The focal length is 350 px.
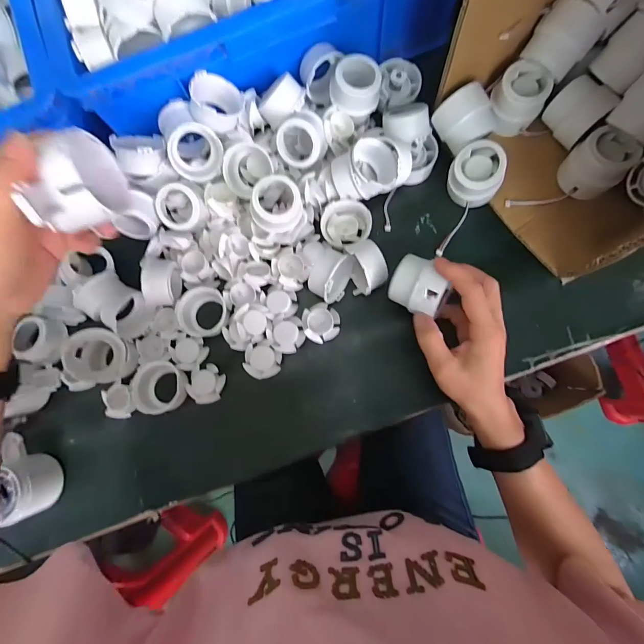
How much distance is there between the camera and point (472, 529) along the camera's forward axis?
1.641ft

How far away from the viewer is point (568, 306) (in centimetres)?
36.1

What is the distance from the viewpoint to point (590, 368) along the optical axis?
821 mm

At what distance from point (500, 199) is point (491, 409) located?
234 millimetres

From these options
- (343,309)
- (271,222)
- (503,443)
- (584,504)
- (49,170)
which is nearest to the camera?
(49,170)

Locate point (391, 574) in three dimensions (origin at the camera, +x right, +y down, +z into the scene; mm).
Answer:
(49, 178, 244)

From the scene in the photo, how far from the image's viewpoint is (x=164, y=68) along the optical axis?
33.0 centimetres

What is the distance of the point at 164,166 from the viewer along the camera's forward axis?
1.241 ft

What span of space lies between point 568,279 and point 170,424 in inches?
18.08

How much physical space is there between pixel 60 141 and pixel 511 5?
37.7cm

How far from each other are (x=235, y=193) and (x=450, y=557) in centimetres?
38.4

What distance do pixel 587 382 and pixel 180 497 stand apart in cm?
92.2

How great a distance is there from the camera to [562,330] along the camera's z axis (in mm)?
360

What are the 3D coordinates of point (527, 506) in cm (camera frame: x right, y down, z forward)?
(19.3, 17.3, 32.5)

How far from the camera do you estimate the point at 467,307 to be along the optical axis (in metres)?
0.297

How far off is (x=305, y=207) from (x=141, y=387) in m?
0.263

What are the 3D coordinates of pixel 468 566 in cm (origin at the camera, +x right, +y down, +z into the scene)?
(10.1, 16.8, 23.9)

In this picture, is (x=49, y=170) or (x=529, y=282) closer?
(x=49, y=170)

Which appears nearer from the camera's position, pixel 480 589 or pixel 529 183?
pixel 480 589

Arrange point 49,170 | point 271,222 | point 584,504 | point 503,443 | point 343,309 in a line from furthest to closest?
point 584,504 > point 343,309 > point 271,222 > point 503,443 > point 49,170

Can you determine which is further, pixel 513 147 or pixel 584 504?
pixel 584 504

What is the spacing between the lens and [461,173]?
35.3 cm

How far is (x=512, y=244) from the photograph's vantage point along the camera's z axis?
1.264 ft
